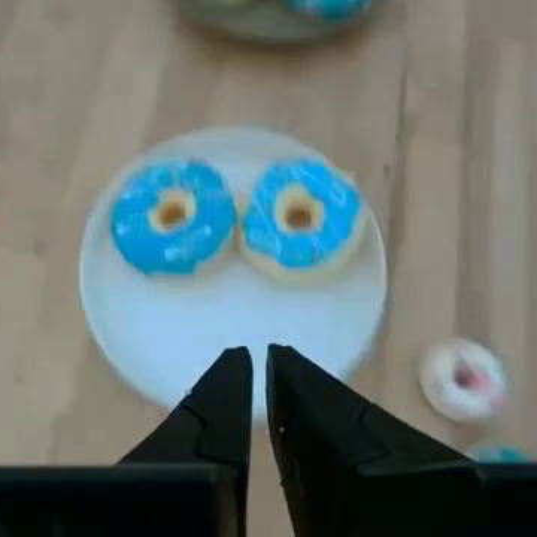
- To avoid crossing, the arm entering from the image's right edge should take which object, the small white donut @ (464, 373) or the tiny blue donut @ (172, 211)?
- the small white donut
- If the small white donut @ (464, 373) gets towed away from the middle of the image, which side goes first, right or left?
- right
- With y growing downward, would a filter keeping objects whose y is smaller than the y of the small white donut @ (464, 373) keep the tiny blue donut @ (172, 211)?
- yes
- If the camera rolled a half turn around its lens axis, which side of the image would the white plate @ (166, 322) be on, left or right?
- right
